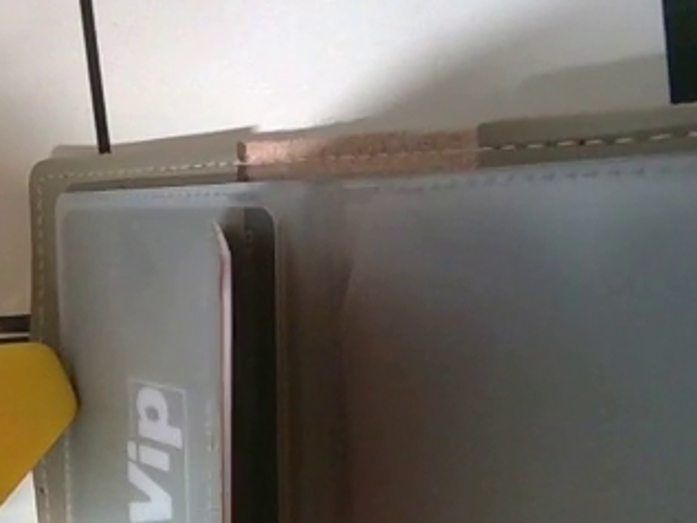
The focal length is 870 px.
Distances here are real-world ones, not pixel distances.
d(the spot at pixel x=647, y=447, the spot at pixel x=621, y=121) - 3 cm
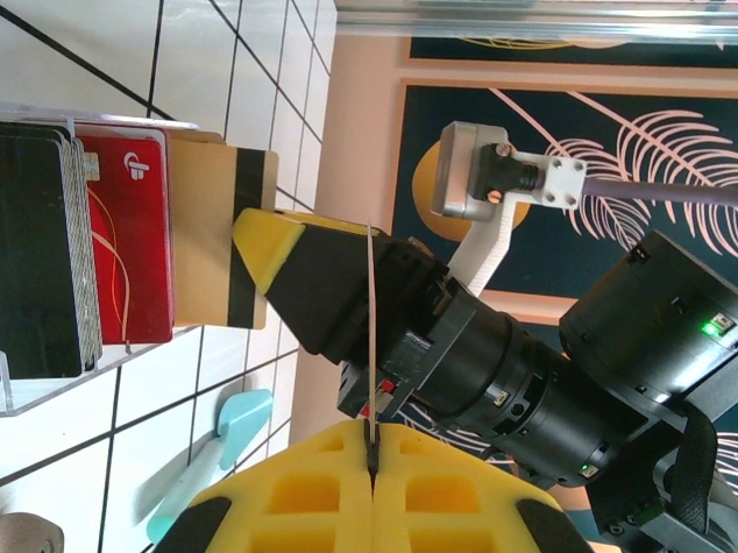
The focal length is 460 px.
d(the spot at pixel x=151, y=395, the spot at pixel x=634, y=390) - 29 cm
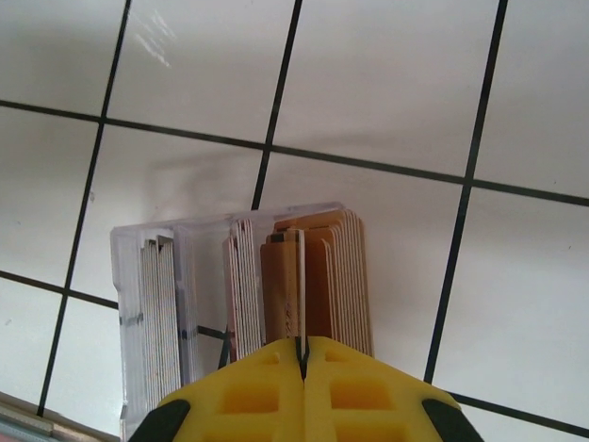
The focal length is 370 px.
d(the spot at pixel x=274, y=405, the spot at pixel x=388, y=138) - 15 cm
